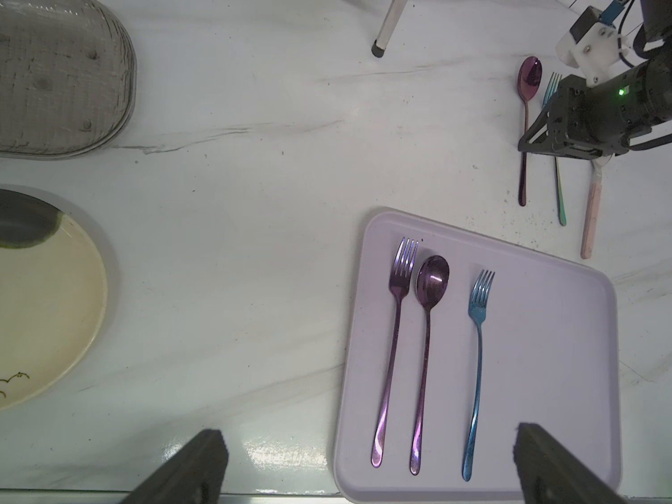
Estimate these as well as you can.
Work out how far left or right the blue fork @ (481, 289) is from the claw. Roughly is fine. Tell me briefly. I'd say 157 mm to the right.
distance from fingertips to the purple fork @ (404, 261)? Roughly is fine. Tell me briefly. 250 mm in a straight line.
Looking at the image, how far left or right of the fingertips is the cream plate @ (11, 287)? Roughly is fine. Tell me briefly. Probably 254 mm to the left.
Could you estimate how far the cream plate @ (11, 287) is from the camera? Roughly is fine. Tell me briefly. Looks like 223 mm.
Advance the TCP 130 mm along its approach direction: would it remain short of the blue fork @ (481, 289)? Yes or no? Yes.
